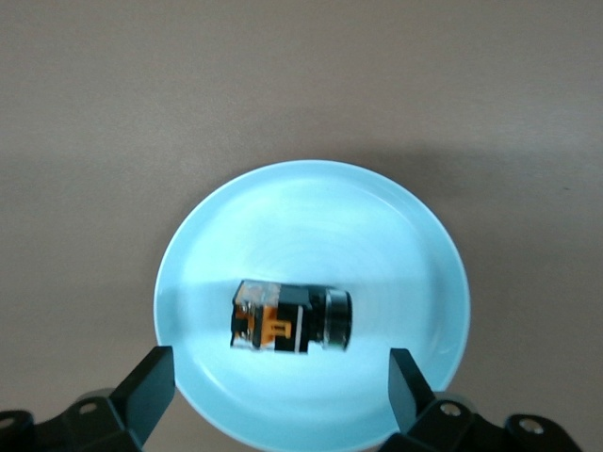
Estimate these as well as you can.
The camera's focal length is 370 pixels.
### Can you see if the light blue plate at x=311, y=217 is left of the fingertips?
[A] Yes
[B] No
B

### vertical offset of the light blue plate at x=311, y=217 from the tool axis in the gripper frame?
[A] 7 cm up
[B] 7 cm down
A

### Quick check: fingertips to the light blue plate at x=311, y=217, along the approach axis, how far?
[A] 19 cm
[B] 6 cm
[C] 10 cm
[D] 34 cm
B

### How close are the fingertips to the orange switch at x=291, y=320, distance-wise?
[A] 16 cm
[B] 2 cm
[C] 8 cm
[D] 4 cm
D

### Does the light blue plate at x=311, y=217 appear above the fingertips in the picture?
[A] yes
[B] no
A

